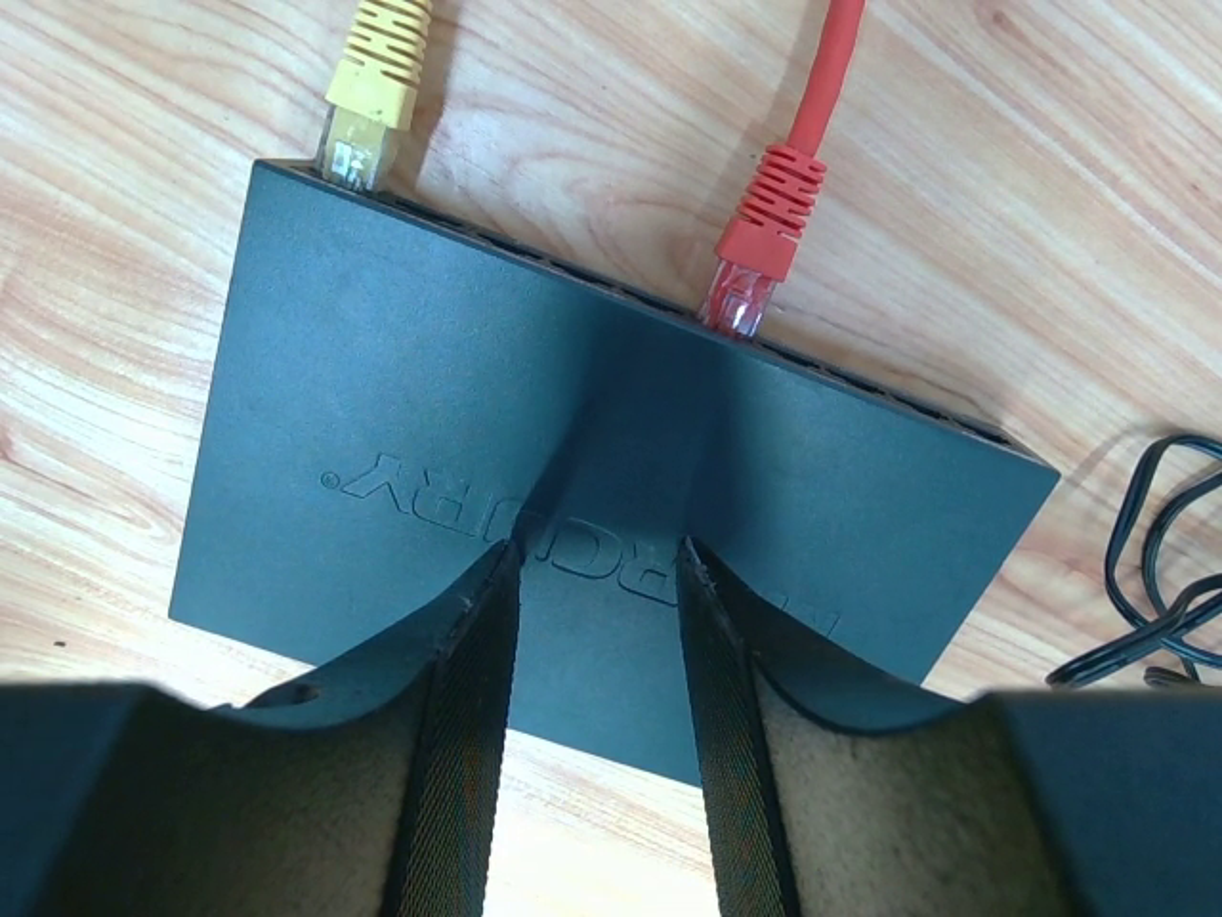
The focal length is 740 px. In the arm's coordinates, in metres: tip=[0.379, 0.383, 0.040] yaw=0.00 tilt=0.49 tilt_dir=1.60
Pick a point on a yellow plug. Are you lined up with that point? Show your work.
Yellow plug: at (373, 86)
Going straight down, the gripper lands at: (597, 555)
Error right in the image ~ -0.039 m
Error up in the image ~ 0.086 m
Image right, in the arm's axes = (cos(yaw), sin(yaw)) = (cos(0.00), sin(0.00)) = (1.000, 0.000)
Image up, in the arm's axes = (-sin(yaw), cos(yaw)) = (0.000, 1.000)
Move = error right * image right + error up * image up = -0.039 * (1.000, 0.000) + 0.086 * (0.000, 1.000) = (-0.039, 0.086) m
Target = tip + move = (0.379, 0.383) + (-0.039, 0.086) = (0.340, 0.469) m
Distance to move = sqrt((-0.039)**2 + 0.086**2) = 0.094 m
Lined up (within 0.02 m)? 0.094 >= 0.02, so no
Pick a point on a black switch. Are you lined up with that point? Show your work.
Black switch: at (363, 363)
Going straight down, the gripper lands at: (597, 555)
Error right in the image ~ -0.043 m
Error up in the image ~ 0.040 m
Image right, in the arm's axes = (cos(yaw), sin(yaw)) = (cos(0.00), sin(0.00)) = (1.000, 0.000)
Image up, in the arm's axes = (-sin(yaw), cos(yaw)) = (0.000, 1.000)
Move = error right * image right + error up * image up = -0.043 * (1.000, 0.000) + 0.040 * (0.000, 1.000) = (-0.043, 0.040) m
Target = tip + move = (0.379, 0.383) + (-0.043, 0.040) = (0.336, 0.423) m
Distance to move = sqrt((-0.043)**2 + 0.040**2) = 0.059 m
Lined up (within 0.02 m)? 0.059 >= 0.02, so no
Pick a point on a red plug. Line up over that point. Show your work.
Red plug: at (760, 260)
Going straight down, the gripper lands at: (597, 555)
Error right in the image ~ 0.029 m
Error up in the image ~ 0.057 m
Image right, in the arm's axes = (cos(yaw), sin(yaw)) = (cos(0.00), sin(0.00)) = (1.000, 0.000)
Image up, in the arm's axes = (-sin(yaw), cos(yaw)) = (0.000, 1.000)
Move = error right * image right + error up * image up = 0.029 * (1.000, 0.000) + 0.057 * (0.000, 1.000) = (0.029, 0.057) m
Target = tip + move = (0.379, 0.383) + (0.029, 0.057) = (0.408, 0.440) m
Distance to move = sqrt(0.029**2 + 0.057**2) = 0.064 m
Already lined up (within 0.02 m)? 0.064 >= 0.02, so no
